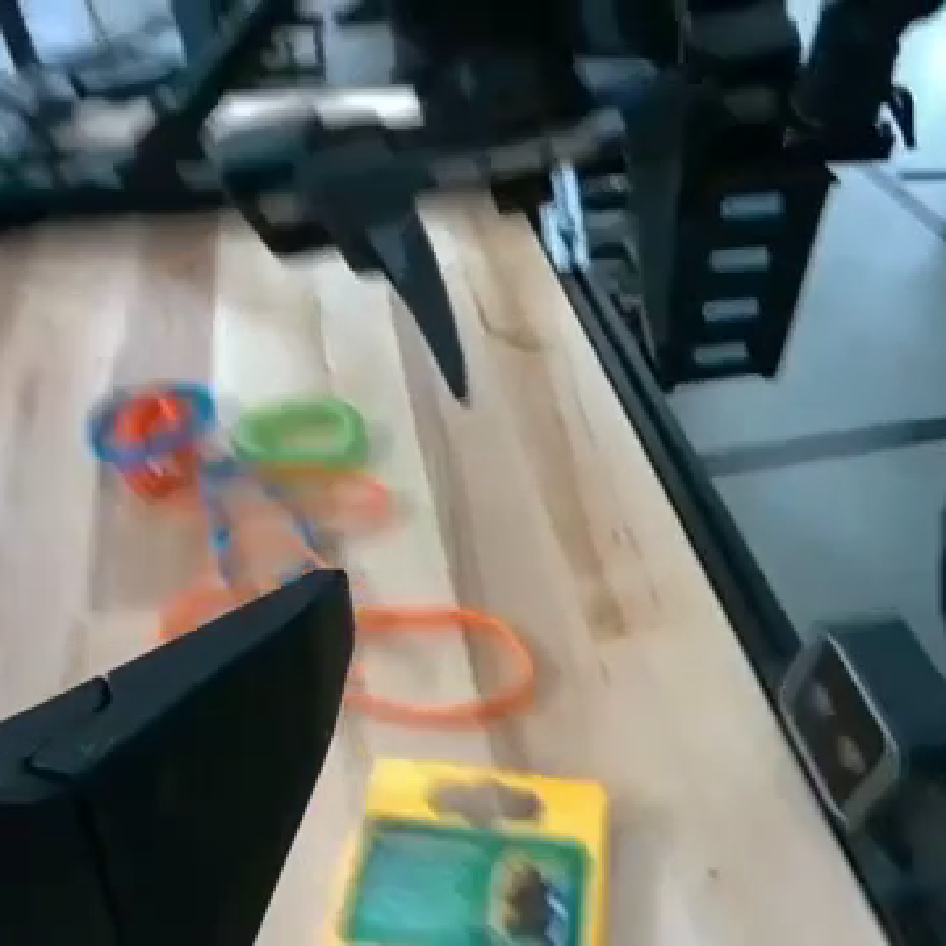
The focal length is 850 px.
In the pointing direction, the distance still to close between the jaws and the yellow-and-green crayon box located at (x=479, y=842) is 9 centimeters.
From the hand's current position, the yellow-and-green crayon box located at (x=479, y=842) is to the left.
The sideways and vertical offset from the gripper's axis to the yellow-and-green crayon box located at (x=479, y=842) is 4 centimeters left and 12 centimeters down.
